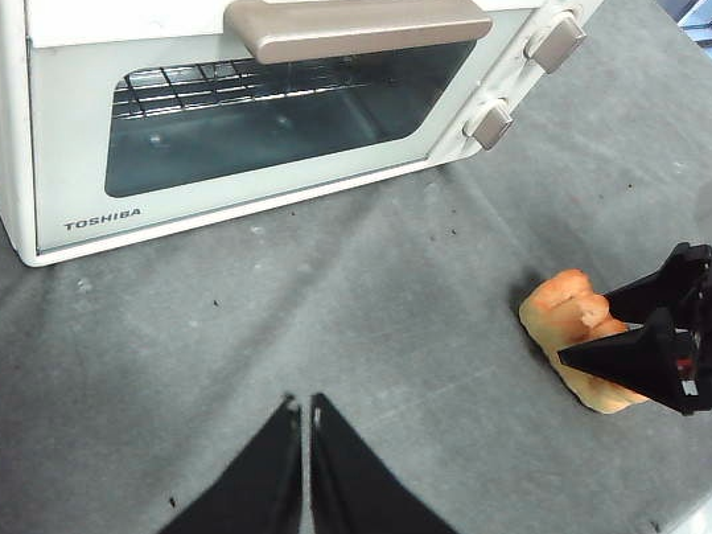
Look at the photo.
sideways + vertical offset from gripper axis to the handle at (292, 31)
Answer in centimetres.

left: 0.6 cm, up: 7.6 cm

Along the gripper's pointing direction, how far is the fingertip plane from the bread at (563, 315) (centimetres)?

roughly 27.0 cm

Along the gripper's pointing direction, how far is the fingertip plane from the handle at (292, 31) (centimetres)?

roughly 13.5 cm

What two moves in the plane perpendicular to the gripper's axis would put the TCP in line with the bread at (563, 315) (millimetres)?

right: 180 mm, down: 107 mm

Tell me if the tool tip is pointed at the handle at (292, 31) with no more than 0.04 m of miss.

no

